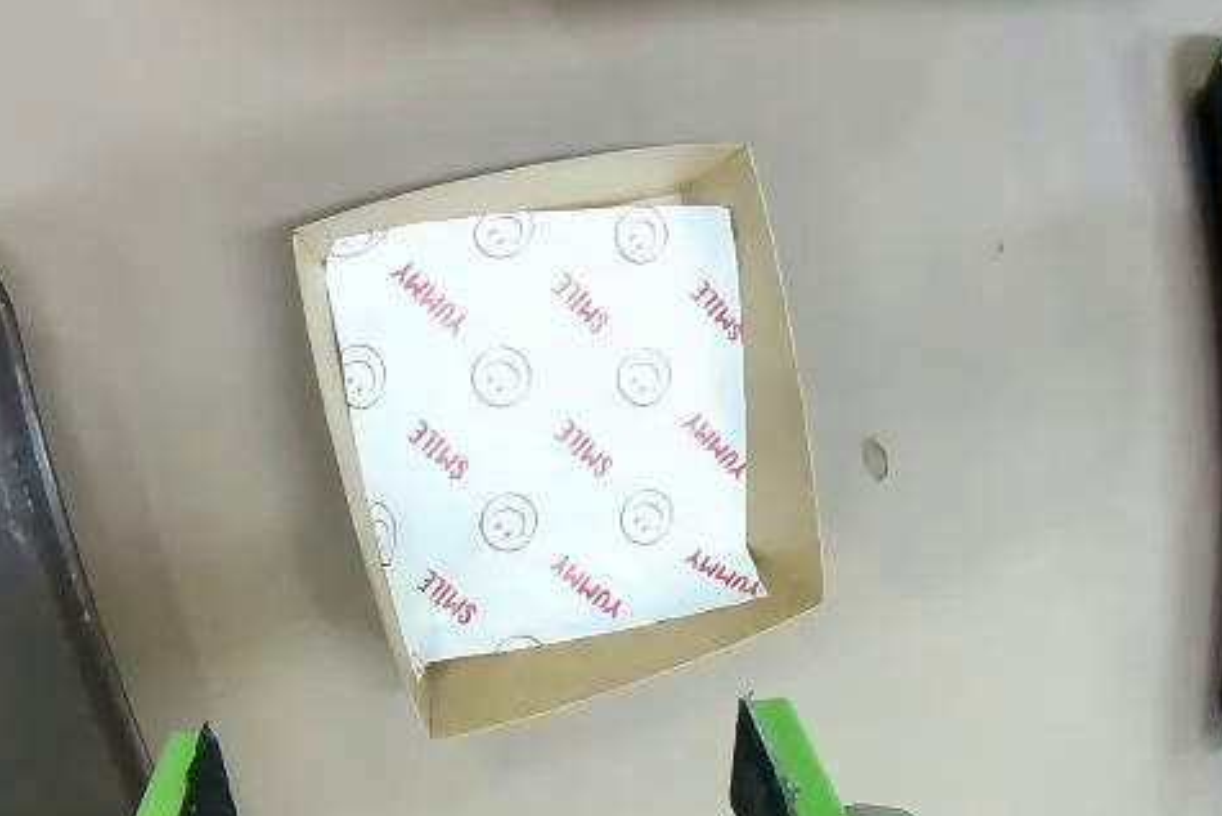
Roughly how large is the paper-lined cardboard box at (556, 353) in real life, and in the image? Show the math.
Real size ≈ 15.0 cm
Edges: (510, 168), (637, 678)
Size in pixels = √((637 − 510)² + (678 − 168)²) = 526 px
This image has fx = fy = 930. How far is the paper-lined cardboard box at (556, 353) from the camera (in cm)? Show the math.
Distance from the camera = focal length × real size / size in pixels = 930 × 15.0 / 526 = 26.5 cm
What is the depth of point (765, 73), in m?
0.281
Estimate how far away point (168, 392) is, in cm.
24.9
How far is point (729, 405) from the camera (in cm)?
28.8
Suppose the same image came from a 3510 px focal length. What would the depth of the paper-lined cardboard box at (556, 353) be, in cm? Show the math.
Distance from the camera = focal length × real size / size in pixels = 3510 × 15.0 / 526 = 100.1 cm
